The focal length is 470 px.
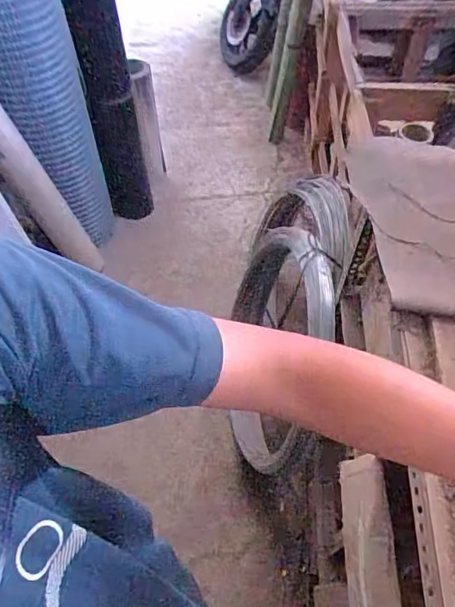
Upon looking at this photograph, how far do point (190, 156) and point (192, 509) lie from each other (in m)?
1.69

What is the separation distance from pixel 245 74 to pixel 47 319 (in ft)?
8.93

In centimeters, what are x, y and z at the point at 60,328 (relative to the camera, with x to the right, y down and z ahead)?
(-9.0, 1.4, 25.8)

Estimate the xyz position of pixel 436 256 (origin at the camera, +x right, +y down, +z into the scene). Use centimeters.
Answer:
(28.0, -6.3, 62.4)

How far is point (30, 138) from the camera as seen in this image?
61.19 inches

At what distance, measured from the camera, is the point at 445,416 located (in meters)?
0.31

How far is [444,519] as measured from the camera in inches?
18.25

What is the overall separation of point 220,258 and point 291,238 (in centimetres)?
76.0

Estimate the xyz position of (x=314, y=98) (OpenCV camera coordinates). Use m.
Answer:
(0.389, -0.906, 2.111)

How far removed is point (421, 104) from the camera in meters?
1.28

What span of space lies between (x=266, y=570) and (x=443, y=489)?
978 millimetres

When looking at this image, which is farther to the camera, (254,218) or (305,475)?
(254,218)

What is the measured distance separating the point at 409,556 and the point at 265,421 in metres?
0.83

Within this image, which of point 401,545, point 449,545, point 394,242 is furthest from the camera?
point 394,242

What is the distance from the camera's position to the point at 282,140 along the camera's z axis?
232.7 cm

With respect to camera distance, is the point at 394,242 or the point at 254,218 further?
the point at 254,218

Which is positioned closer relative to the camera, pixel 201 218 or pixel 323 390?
pixel 323 390

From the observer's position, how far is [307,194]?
1.51m

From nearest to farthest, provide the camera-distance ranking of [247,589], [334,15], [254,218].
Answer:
1. [247,589]
2. [334,15]
3. [254,218]

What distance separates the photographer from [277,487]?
1.34 m

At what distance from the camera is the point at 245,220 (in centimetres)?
214.1

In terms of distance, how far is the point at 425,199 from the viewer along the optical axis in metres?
0.68

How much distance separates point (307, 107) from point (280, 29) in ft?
1.70
